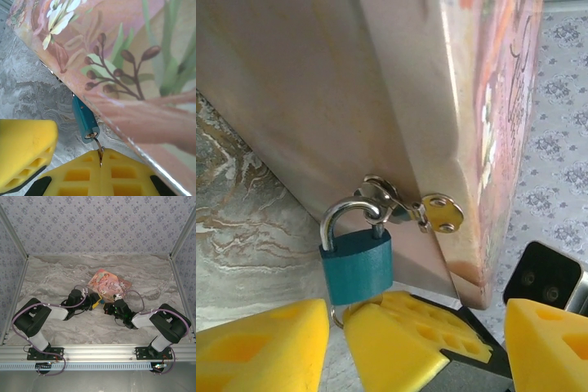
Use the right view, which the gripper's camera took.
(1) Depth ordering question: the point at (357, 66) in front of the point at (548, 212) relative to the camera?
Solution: yes
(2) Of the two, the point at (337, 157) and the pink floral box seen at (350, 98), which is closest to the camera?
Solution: the pink floral box seen at (350, 98)
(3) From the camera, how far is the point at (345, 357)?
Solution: 220 mm
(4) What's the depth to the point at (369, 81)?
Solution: 77 mm
